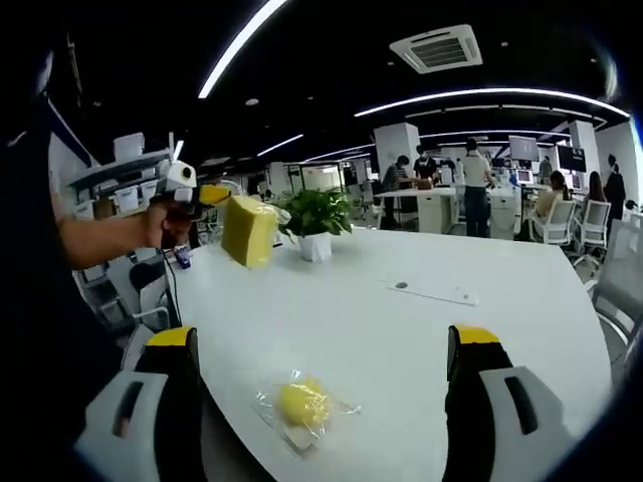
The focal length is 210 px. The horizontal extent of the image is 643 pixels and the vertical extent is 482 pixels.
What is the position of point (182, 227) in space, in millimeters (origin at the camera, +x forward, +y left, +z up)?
(330, 261, 19)

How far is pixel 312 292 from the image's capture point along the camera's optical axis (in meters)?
0.689

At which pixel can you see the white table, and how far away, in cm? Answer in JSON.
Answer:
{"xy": [442, 341], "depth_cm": 36.1}

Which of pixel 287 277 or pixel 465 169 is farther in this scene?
pixel 465 169

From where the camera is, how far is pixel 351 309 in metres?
0.559

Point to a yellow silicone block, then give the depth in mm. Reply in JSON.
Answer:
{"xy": [248, 230], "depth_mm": 257}

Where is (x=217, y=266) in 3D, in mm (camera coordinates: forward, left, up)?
(1098, 605, -167)

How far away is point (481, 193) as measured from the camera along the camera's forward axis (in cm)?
203.0

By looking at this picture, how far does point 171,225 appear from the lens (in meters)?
0.313

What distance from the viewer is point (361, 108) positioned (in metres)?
3.866

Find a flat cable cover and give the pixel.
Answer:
(434, 292)

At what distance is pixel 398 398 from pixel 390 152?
5886 mm

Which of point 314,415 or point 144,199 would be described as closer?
point 314,415

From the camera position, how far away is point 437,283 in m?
0.588

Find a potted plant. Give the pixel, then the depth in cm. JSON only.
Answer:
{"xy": [316, 223], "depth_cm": 88.6}

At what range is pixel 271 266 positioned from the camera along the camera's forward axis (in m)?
0.977

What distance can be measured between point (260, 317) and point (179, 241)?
34.6 cm

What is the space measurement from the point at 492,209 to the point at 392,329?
2820 mm

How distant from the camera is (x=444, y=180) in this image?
456.6 centimetres

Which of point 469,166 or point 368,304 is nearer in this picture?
point 368,304

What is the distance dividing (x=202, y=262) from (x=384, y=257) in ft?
3.640
